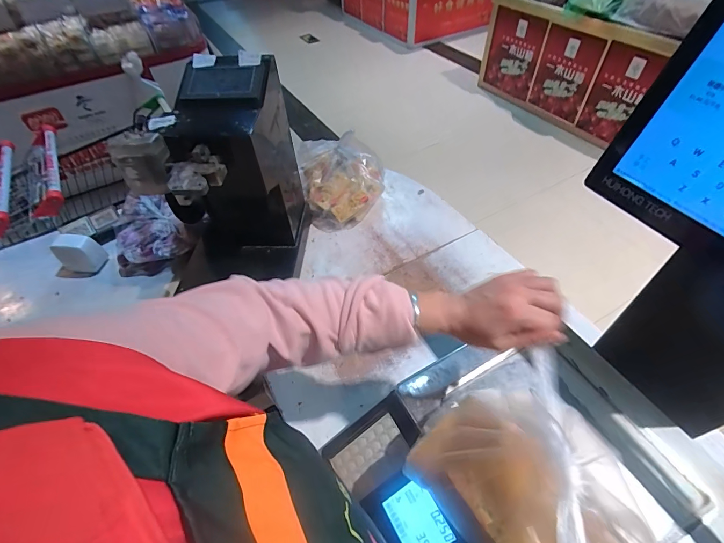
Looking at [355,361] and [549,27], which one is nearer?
[355,361]

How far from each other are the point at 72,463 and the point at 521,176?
2.392 meters

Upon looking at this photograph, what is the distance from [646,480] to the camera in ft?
1.433

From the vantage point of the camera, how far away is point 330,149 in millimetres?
950

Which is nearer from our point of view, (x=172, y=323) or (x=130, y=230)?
(x=172, y=323)

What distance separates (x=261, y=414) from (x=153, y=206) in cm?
83.2

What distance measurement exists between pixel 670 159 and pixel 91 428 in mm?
511

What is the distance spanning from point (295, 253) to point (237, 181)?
238 millimetres

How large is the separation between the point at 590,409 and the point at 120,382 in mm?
536

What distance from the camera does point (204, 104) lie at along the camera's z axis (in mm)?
614

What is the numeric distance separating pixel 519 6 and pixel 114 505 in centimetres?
257.5

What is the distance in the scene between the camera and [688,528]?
0.404m

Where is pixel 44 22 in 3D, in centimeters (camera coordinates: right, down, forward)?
(-164.6, -129.5, 188.8)

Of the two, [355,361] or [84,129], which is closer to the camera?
[355,361]

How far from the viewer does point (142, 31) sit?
6.751 ft

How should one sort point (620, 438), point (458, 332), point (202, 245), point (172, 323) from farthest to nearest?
1. point (202, 245)
2. point (620, 438)
3. point (458, 332)
4. point (172, 323)

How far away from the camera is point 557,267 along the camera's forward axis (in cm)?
220.7

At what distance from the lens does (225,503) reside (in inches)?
8.75

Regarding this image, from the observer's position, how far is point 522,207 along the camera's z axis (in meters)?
2.144

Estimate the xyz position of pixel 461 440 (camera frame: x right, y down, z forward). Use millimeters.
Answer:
(106, 180, 385)

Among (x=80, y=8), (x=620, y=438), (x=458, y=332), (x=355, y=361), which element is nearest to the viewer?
(x=458, y=332)

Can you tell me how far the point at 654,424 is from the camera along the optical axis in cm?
47.4

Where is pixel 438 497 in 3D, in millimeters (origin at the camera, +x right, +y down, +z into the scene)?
(86, 255, 410)
